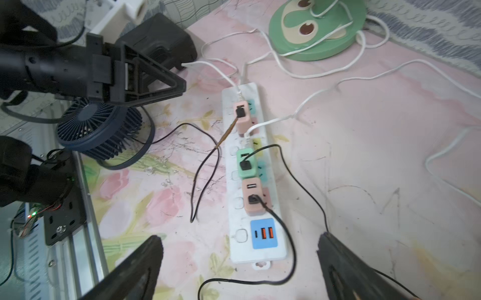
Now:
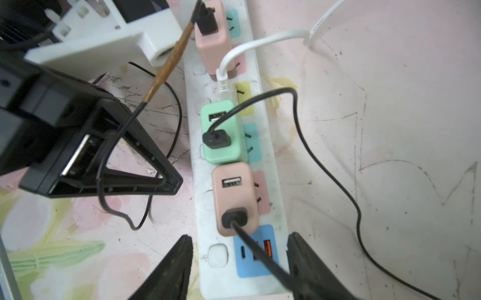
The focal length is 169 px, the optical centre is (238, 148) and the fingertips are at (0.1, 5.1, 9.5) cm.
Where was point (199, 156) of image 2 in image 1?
[231, 178]
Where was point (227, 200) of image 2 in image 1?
[249, 194]
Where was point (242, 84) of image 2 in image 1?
[256, 139]
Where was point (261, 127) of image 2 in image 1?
[267, 163]
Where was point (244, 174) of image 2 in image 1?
[257, 183]
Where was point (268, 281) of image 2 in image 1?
[271, 251]
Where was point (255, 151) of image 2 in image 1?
[263, 176]
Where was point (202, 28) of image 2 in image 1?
[238, 114]
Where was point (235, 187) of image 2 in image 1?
[253, 188]
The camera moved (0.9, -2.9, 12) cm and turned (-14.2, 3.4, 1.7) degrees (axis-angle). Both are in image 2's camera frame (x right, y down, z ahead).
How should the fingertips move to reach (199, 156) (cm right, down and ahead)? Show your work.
Same point in image 1: (231, 178)
Lens distortion: small
Without the rotation = (231, 178) rotated by (14.2, -3.4, -1.7) degrees = (221, 136)
Shift in x = 221 - 199 = 22 px
Pixels from centre = 221 - 238 = -17 px
Depth = (focal length * move right - pixels from centre * move ahead) / shift = (169 * 0.9 - (-17) * 12) / 22 = (152.1 - (-204)) / 22 = 356.1 / 22 = 16.2 cm
Right of the camera = (x - centre x) * depth / focal length = (199 - 238) * 16.2 / 169 = -3.7 cm
Down from the camera = (y - centre y) * depth / focal length = (156 - 148) * 16.2 / 169 = 0.8 cm
From the fingertips = (right, down, depth) - fingertips = (-3.7, 0.8, 16.2) - (0.1, 5.1, 9.5) = (-3.8, -4.3, 6.7) cm
Is that point where the fingertips would close? no
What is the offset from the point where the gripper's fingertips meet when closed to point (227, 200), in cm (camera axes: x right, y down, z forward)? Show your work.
Same point in image 1: (249, 194)
Lens distortion: small
Without the rotation = (249, 194) rotated by (14.2, -3.4, -1.7) degrees = (239, 151)
Shift in y = 151 - 200 = -49 px
Pixels from centre = 151 - 148 = 3 px
Depth = (focal length * move down - pixels from centre * move ahead) / shift = (169 * (-2.9) - 3 * 12) / (-49) = (-490.1 - 36) / (-49) = -526.1 / (-49) = 10.7 cm
Right of the camera ~ -0.7 cm
Down from the camera ~ 3.1 cm
From the fingertips = (right, down, depth) - fingertips = (-0.7, 3.1, 10.7) - (0.1, 5.1, 9.5) = (-0.8, -2.0, 1.2) cm
Is that point where the fingertips would close? no
